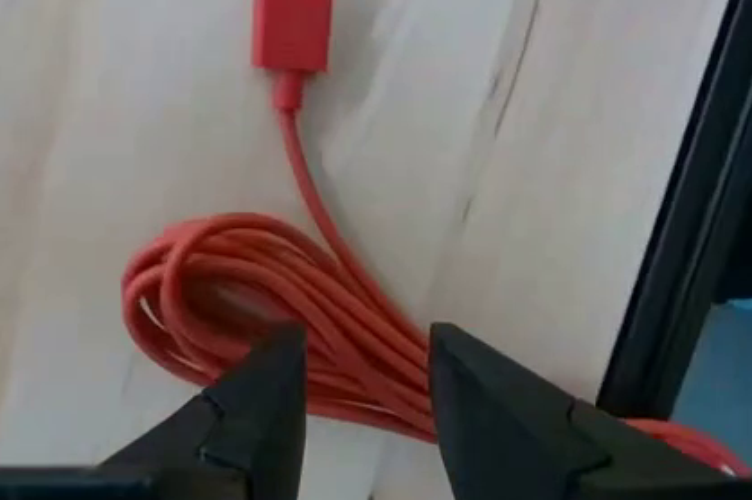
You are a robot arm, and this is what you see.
The gripper is lined up with the black frame rail near (713,191) once it moves 9.2cm to the right and 1.9cm up.
Ignoring sideways offset, the black frame rail near (713,191) is ahead of the fingertips along the approach axis by 4.8cm.
